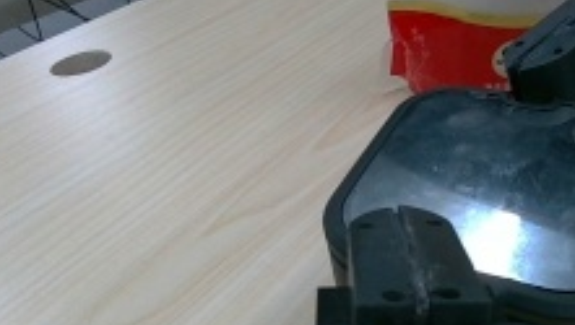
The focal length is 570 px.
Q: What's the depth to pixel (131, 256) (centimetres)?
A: 28.0 cm
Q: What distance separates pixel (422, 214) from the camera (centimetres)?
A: 11.2 cm
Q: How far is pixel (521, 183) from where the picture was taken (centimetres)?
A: 13.0 cm
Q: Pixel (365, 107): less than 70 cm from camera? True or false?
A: true
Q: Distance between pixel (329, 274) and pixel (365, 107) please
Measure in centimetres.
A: 15.2 cm
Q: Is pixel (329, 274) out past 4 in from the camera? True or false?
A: true
